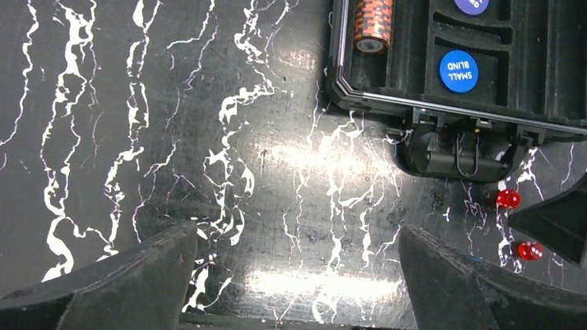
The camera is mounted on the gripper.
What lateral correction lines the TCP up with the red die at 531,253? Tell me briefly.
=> 266 millimeters right to line up with the red die at 531,253.
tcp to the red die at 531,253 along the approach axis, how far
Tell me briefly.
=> Something like 111 millimeters.
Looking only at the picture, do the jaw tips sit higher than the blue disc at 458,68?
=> No.
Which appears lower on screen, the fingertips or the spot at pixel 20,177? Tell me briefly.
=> The fingertips are lower in the picture.
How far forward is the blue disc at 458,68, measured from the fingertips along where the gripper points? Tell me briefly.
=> Roughly 270 millimeters.
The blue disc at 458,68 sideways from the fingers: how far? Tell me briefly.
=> Should be 180 millimeters right.
